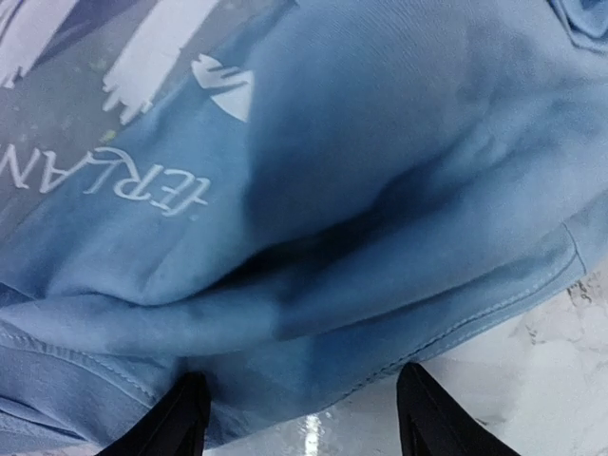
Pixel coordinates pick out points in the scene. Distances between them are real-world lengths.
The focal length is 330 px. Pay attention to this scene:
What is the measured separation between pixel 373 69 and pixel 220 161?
0.162ft

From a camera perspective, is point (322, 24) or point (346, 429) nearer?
point (322, 24)

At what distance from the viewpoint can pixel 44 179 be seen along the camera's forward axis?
0.302ft

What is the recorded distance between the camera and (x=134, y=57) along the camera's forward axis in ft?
0.28

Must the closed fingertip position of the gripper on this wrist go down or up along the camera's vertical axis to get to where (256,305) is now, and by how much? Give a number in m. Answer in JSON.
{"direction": "up", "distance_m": 0.029}

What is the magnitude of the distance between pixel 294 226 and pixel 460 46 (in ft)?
0.24

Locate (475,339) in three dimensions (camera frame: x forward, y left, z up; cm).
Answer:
(8.9, -5.7, -3.6)

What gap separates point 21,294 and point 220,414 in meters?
0.10

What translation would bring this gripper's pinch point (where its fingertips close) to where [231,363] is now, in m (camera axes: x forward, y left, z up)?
(0.008, 0.023, 0.006)

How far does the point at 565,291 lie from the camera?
0.08 meters

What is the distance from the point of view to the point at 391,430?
0.317 ft

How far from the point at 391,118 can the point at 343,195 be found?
2.5 centimetres

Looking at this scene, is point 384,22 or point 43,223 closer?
point 384,22

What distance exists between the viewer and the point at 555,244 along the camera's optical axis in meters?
0.08

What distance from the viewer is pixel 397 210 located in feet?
0.29

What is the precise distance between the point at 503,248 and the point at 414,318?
33 millimetres

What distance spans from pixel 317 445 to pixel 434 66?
13.1 cm

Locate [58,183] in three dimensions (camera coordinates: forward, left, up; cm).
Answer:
(9.4, 8.4, 1.5)

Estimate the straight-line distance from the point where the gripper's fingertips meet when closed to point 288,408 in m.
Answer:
0.01

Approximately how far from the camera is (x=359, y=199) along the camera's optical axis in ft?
0.29

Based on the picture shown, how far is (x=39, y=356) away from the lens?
0.373ft

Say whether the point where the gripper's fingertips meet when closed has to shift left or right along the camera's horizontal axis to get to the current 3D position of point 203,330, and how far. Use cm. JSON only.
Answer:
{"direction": "left", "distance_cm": 3.0}

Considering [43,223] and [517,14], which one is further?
[43,223]

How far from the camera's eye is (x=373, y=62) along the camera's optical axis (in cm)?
7.9

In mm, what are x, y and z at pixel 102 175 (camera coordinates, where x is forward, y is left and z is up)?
(95, 64, 17)
